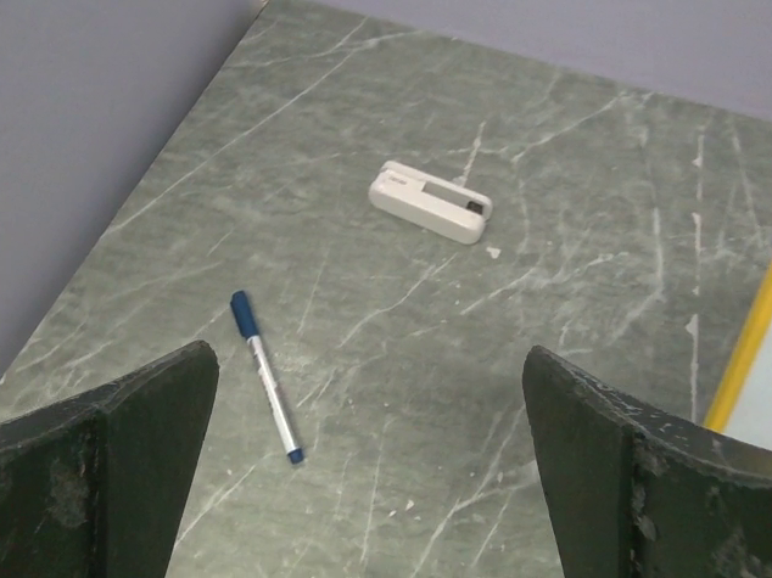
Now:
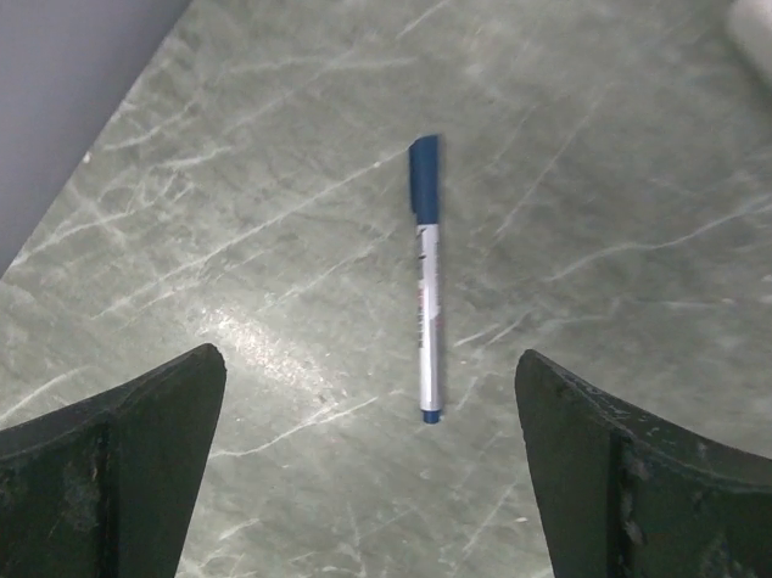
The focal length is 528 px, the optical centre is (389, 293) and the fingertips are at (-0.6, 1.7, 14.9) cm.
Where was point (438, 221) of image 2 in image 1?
[259, 335]
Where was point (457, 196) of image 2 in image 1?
[267, 321]
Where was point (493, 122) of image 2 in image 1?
[275, 277]
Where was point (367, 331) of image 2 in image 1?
[234, 421]
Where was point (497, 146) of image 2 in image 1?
[281, 288]
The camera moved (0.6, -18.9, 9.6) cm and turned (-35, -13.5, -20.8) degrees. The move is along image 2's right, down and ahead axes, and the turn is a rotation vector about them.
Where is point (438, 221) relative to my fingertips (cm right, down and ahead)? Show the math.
Match in image 1: (259, 335)
Lens distortion: small
With the camera's turn undone = (259, 335) rotated by (35, 13.5, 20.8) degrees = (435, -42)
Shift in y = -42 − 221 = -263 px
Pixels from centre = -42 − 293 = -335 px
Depth = (focal length × move down − pixels from centre × move ahead) ÷ shift = (528 × (-18.9) − (-335) × 9.6) ÷ (-263) = (-9979.2 − (-3216)) ÷ (-263) = -6763.2 ÷ (-263) = 25.7 cm
Right of the camera = (x − centre x) × depth ÷ focal length = (438 − 389) × 25.7 ÷ 528 = 2.4 cm
Down from the camera = (y − centre y) × depth ÷ focal length = (221 − 293) × 25.7 ÷ 528 = -3.5 cm
From the fingertips = (right, down, depth) − fingertips = (2.4, -3.5, 25.7) − (-0.6, 1.7, 14.9) = (3.0, -5.2, 10.8) cm
Between the fingers? no
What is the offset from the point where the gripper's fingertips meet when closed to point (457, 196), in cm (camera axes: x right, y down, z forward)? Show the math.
Match in image 1: (267, 321)
Lens distortion: small
With the camera's turn undone = (267, 321) rotated by (35, 13.5, 20.8) degrees = (448, -58)
Shift in y = -58 − 196 = -254 px
Pixels from centre = -58 − 293 = -351 px
Depth = (focal length × move down − pixels from centre × move ahead) ÷ shift = (528 × (-18.9) − (-351) × 9.6) ÷ (-254) = (-9979.2 − (-3369.6)) ÷ (-254) = -6609.6 ÷ (-254) = 26.0 cm
Right of the camera = (x − centre x) × depth ÷ focal length = (457 − 389) × 26.0 ÷ 528 = 3.3 cm
Down from the camera = (y − centre y) × depth ÷ focal length = (196 − 293) × 26.0 ÷ 528 = -4.8 cm
From the fingertips = (right, down, depth) − fingertips = (3.3, -4.8, 26.0) − (-0.6, 1.7, 14.9) = (3.9, -6.5, 11.1) cm
Between the fingers? no
